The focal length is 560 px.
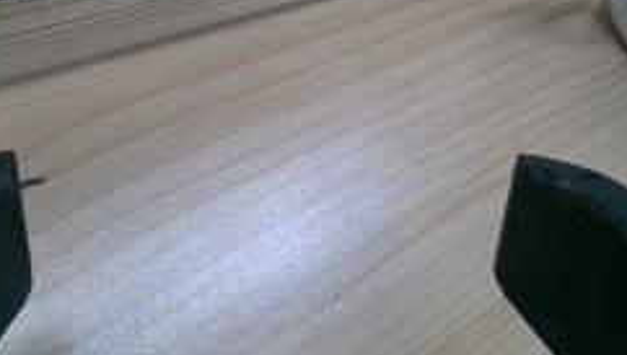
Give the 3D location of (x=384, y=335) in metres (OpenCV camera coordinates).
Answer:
(0.017, 0.039, 0.141)

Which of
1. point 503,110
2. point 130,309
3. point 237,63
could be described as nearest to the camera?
point 130,309

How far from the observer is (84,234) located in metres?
0.130

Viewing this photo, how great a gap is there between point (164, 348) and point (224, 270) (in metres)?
0.024

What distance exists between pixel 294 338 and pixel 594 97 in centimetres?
15.6

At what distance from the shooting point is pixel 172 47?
0.568 feet

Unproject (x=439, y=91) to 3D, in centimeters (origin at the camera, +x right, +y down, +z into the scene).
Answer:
(4.1, -2.9, 19.9)

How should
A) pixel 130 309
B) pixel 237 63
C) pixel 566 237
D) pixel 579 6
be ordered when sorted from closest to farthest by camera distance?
pixel 566 237
pixel 130 309
pixel 237 63
pixel 579 6

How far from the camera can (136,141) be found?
150 millimetres

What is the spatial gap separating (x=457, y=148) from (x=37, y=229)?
0.127 meters

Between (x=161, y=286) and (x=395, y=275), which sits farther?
(x=395, y=275)

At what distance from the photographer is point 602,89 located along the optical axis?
229 mm

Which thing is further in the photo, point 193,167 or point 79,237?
point 193,167

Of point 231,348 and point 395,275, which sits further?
point 395,275

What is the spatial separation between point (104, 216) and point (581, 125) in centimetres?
16.6

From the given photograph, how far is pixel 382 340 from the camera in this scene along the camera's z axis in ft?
0.459

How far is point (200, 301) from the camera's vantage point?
130mm

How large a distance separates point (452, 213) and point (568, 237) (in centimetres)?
8.2

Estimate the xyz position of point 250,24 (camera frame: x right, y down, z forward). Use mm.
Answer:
(-22, -52, 190)

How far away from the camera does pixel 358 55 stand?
0.197 metres

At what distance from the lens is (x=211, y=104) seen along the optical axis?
16.5 centimetres

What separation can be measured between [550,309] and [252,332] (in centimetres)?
6.5

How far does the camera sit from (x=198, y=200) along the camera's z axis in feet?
0.477
